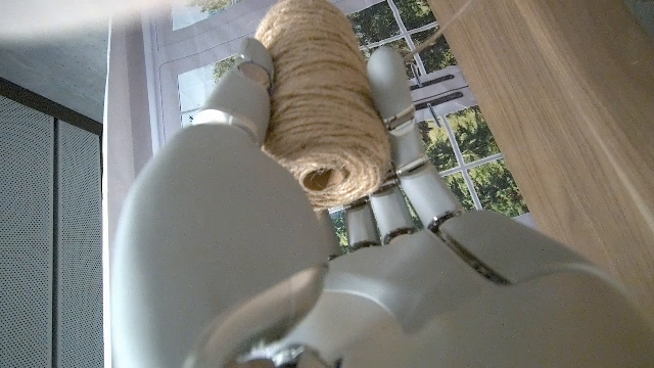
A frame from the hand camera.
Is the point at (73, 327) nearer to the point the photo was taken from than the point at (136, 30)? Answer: No
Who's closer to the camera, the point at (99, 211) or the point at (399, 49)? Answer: point at (399, 49)
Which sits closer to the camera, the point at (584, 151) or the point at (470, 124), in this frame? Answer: point at (584, 151)
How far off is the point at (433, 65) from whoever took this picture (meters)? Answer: 0.533
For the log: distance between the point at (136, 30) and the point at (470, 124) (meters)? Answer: 0.964
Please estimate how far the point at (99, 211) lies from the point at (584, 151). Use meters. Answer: 1.724
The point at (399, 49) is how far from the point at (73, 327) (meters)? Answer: 1.503
